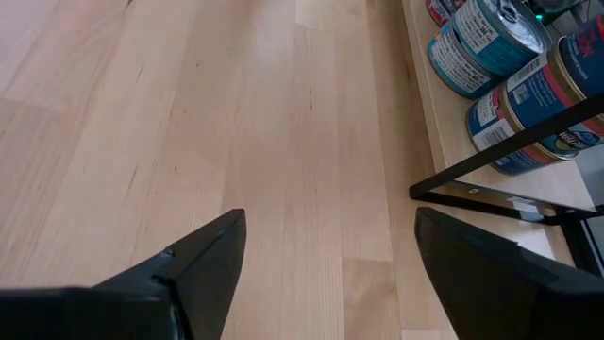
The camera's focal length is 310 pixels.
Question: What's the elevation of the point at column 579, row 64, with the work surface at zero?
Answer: 13.6cm.

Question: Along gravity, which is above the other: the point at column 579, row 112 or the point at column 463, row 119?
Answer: The point at column 579, row 112.

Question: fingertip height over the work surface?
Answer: 11.3cm.

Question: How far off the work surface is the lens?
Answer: 20.7cm.

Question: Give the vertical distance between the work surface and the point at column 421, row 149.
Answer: 0.0cm.

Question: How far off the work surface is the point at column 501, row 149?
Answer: 9.3cm.

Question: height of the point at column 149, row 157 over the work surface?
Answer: 0.0cm.

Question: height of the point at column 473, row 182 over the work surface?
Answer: 4.4cm.

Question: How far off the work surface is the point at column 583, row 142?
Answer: 10.6cm.

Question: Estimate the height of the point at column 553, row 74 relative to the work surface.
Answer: 12.2cm.

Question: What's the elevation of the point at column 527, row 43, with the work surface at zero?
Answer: 11.1cm.

